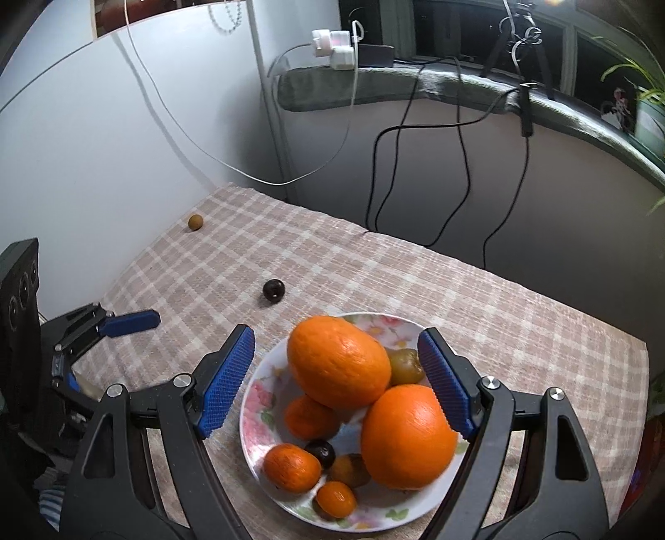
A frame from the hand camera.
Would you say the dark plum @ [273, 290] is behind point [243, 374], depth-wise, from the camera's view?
Yes.
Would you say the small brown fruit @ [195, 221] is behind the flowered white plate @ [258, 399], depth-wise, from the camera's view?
Yes.
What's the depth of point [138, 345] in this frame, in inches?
Looks like 9.4 in.
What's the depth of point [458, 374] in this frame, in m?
I'd estimate 0.076 m.
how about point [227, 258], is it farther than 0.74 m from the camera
No.
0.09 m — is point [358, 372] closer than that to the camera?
No.
